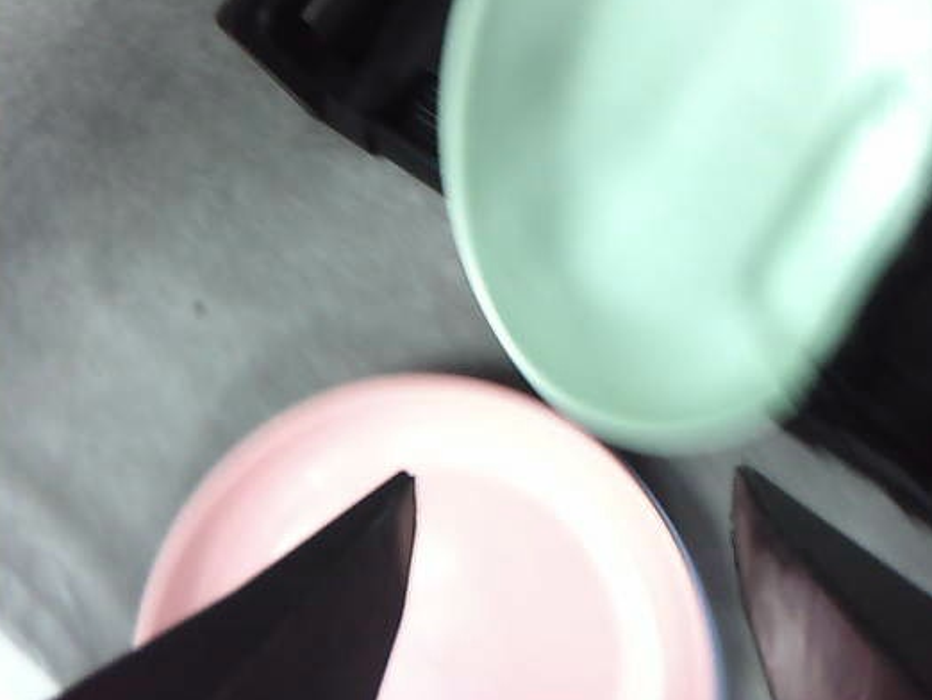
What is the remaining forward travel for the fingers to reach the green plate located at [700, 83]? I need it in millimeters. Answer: About 173 mm
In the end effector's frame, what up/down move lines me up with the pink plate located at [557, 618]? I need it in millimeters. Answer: Down: 149 mm
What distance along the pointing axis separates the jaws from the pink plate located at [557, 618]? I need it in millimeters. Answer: About 136 mm
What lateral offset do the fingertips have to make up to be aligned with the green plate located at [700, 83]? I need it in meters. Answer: Right: 0.043 m
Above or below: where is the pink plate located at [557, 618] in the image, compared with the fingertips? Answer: Below
